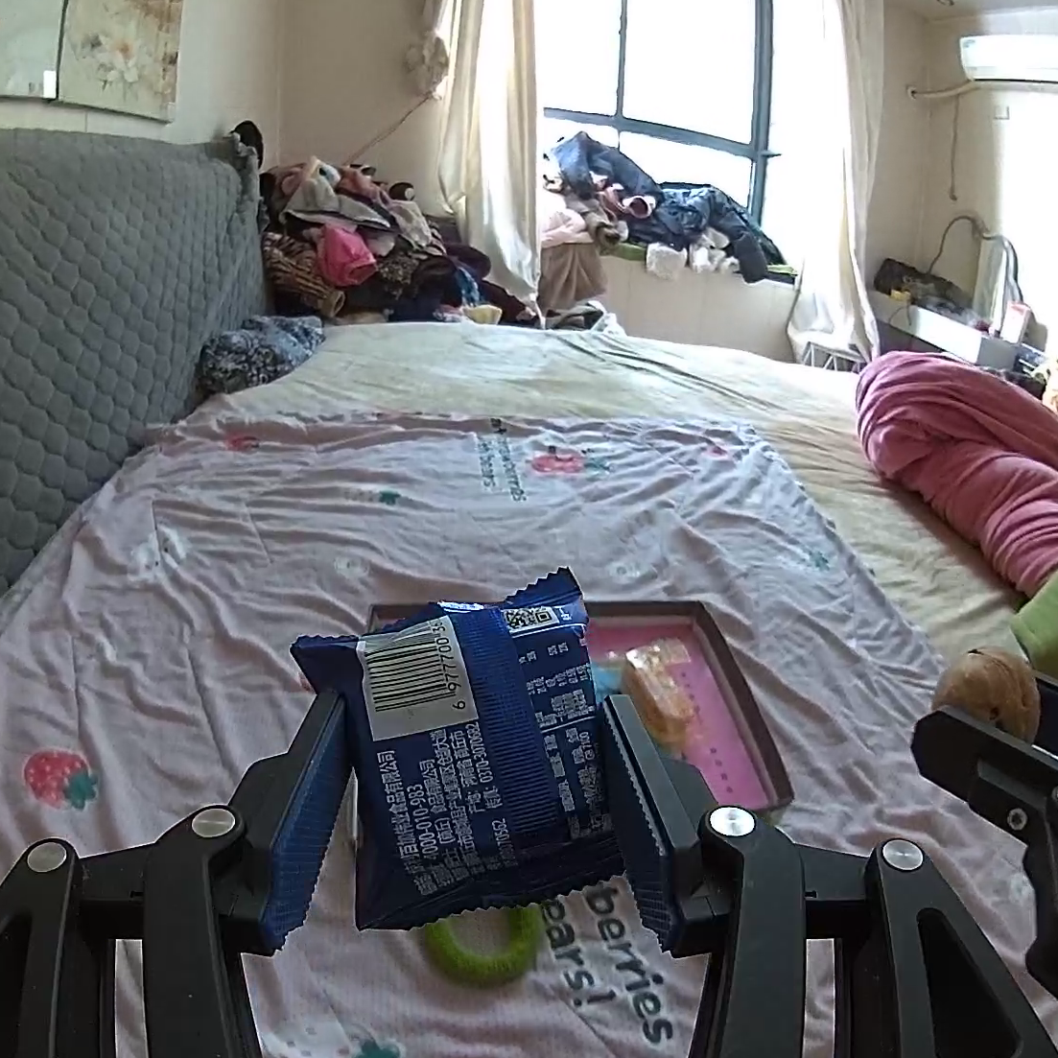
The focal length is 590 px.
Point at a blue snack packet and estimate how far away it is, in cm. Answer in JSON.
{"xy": [469, 703], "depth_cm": 11.8}
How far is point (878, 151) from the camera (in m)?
2.030
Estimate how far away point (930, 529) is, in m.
0.744
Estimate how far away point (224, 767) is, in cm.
38.8
